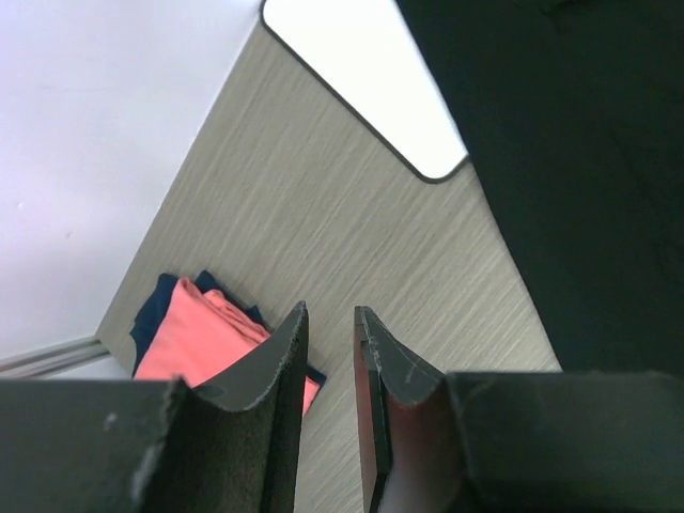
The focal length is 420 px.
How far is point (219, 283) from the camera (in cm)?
53.5
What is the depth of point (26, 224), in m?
0.429
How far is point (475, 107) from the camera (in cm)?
38.2
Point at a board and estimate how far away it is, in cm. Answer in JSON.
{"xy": [363, 84], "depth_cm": 43.8}
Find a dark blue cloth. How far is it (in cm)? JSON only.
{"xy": [161, 295], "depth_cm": 54.4}
